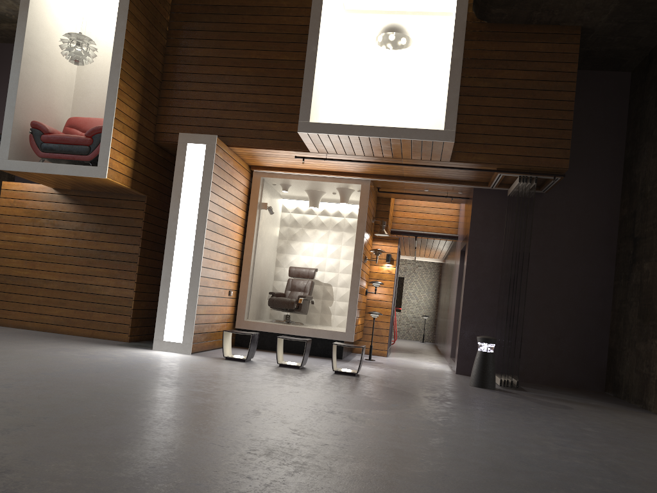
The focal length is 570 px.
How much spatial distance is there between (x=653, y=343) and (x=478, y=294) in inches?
104

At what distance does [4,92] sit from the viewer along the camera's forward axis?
10550 mm

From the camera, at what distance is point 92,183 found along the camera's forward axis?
803 cm

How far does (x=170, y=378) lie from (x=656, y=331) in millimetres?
5894

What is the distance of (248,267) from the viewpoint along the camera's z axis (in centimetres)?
961

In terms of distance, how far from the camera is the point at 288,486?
2.78 metres

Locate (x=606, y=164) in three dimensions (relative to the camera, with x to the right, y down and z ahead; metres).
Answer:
(4.40, -1.76, 9.00)

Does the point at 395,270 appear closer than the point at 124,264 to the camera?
No

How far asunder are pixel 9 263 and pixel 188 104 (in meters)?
3.74

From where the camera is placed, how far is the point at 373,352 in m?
10.9

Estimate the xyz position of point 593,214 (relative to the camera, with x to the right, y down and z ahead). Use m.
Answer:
(4.19, -0.95, 8.98)

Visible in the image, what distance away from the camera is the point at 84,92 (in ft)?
29.2

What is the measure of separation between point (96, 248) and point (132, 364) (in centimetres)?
305

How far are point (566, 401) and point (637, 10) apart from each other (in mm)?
5095

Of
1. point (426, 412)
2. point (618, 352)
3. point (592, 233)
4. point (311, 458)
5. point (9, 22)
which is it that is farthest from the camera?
point (9, 22)

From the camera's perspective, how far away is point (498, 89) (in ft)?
26.0

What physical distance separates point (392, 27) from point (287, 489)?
674cm

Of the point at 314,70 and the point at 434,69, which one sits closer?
the point at 314,70

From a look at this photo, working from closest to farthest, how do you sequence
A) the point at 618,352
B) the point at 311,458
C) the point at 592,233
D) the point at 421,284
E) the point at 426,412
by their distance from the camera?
the point at 311,458 < the point at 426,412 < the point at 618,352 < the point at 592,233 < the point at 421,284

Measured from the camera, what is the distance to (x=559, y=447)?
4.39m

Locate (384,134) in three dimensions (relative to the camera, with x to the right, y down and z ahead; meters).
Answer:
(0.71, -1.78, 7.19)

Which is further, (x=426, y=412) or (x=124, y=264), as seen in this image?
(x=124, y=264)

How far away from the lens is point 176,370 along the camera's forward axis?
244 inches
